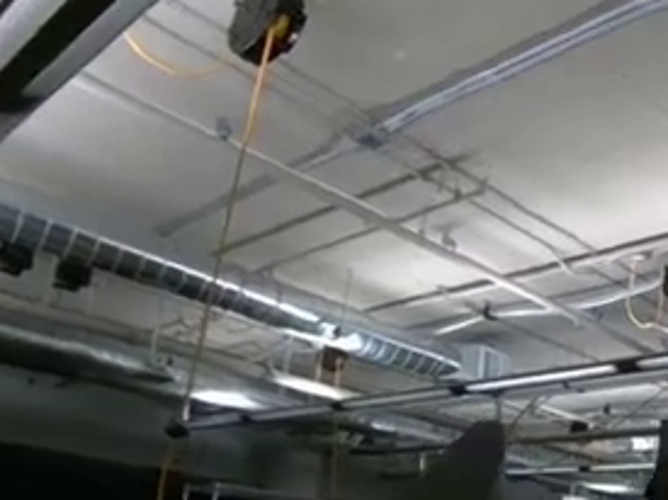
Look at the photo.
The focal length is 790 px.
Query: What's farther from the viewpoint: pixel (47, 173) or pixel (462, 367)?
Result: Pixel (462, 367)
Query: Need depth of pixel (115, 217) from the camera. (in m)
Result: 4.50 m
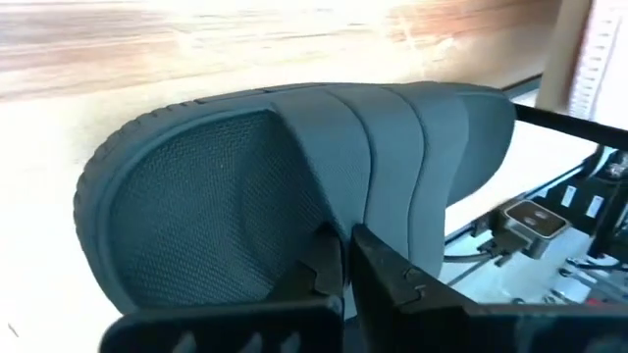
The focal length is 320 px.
Query: What's farther from the viewpoint: pixel (492, 28) or pixel (16, 278)?
Result: Pixel (492, 28)
Query: Need depth of pixel (173, 137) from the camera. (in m)
Result: 0.10 m
